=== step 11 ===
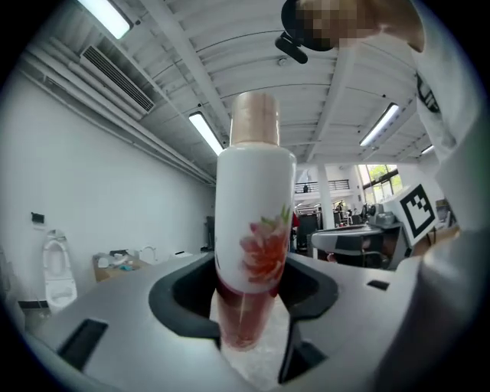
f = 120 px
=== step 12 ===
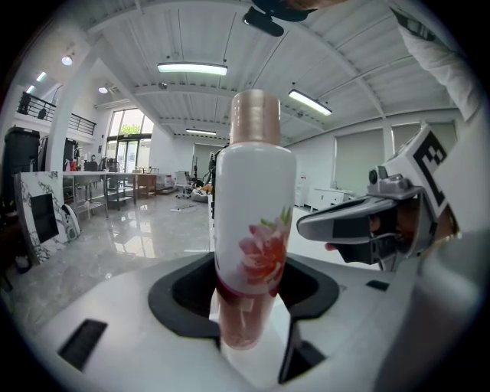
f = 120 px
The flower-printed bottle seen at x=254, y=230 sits 5 cm from the camera.
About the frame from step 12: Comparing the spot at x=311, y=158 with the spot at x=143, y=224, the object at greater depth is the spot at x=311, y=158.
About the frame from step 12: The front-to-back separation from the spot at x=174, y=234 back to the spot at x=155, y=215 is 49 cm.
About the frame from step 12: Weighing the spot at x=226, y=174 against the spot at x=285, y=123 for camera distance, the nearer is the spot at x=226, y=174.
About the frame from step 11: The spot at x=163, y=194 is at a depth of 232 cm.
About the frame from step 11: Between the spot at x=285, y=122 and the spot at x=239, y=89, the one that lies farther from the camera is the spot at x=285, y=122.
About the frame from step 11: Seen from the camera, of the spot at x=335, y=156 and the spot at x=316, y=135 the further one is the spot at x=335, y=156.
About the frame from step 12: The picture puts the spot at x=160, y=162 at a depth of 503 cm.
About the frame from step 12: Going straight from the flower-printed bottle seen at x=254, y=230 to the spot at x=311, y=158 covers 529 cm.
